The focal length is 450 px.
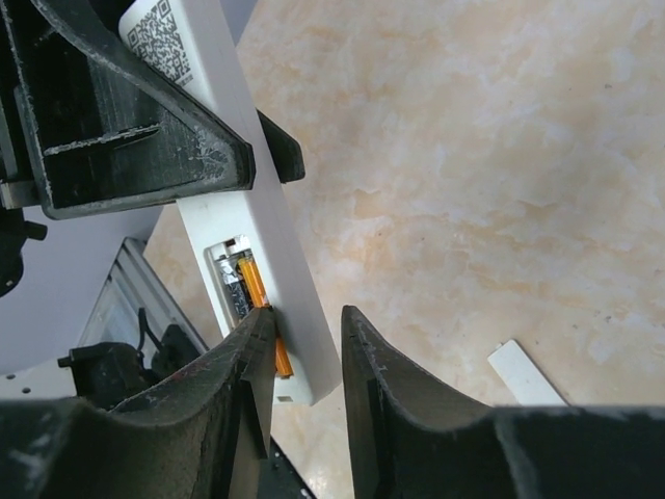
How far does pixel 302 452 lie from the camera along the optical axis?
16.26 inches

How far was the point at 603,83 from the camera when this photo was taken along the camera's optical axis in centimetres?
31.0

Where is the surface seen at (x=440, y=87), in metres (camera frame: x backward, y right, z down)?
(-0.390, 0.092, -0.139)

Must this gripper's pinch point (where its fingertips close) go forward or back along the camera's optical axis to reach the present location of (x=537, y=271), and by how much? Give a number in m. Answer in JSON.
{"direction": "forward", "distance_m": 0.166}

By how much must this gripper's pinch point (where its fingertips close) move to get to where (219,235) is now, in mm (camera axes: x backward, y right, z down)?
(-2, -29, -26)

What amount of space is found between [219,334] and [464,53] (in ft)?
1.25

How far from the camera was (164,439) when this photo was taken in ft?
0.14

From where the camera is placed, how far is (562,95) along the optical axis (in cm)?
32.5

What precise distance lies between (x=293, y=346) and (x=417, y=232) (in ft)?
0.82

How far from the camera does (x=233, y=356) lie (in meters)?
0.10

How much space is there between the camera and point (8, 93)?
153 mm

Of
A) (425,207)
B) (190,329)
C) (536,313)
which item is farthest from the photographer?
(190,329)

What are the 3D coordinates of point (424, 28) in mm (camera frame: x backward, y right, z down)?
(-411, 83, -201)

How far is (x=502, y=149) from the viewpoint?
345mm

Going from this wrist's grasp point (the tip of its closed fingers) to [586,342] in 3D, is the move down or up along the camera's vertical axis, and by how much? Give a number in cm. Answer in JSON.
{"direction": "down", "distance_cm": 3.8}

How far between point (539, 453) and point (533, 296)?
0.31m

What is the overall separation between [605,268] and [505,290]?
0.06m

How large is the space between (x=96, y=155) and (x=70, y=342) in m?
0.70

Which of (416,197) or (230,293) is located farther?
(416,197)

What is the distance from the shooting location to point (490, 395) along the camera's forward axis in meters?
0.32

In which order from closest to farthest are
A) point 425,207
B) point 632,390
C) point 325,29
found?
point 632,390 → point 425,207 → point 325,29

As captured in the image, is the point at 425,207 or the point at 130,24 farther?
the point at 425,207

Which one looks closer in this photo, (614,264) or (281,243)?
(281,243)

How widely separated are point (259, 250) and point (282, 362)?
3.8 cm

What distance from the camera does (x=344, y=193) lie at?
43.6 cm

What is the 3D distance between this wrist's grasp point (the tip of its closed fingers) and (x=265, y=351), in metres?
0.04

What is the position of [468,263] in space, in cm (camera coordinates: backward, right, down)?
(-34.7, 10.3, 1.1)
